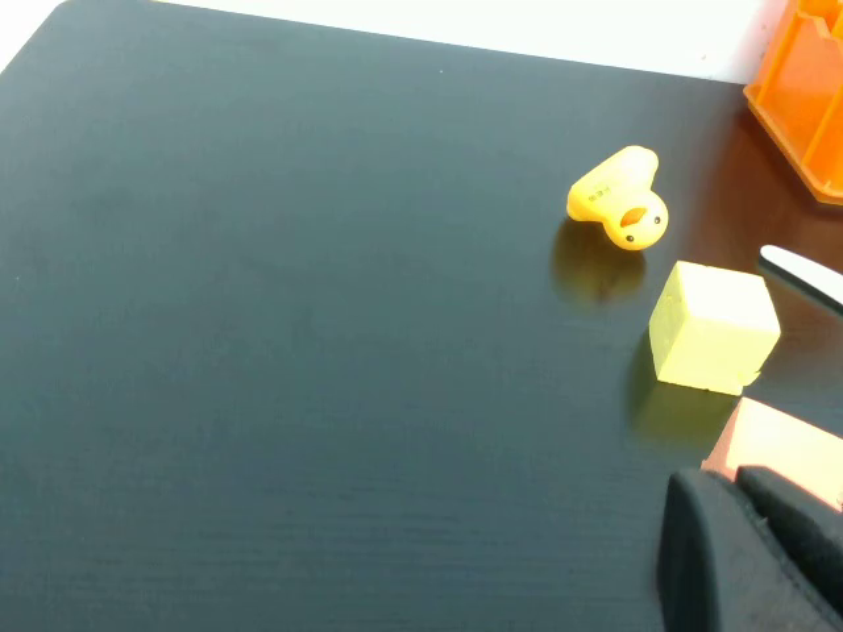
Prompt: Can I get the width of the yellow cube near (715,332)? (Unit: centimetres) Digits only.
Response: 5.3

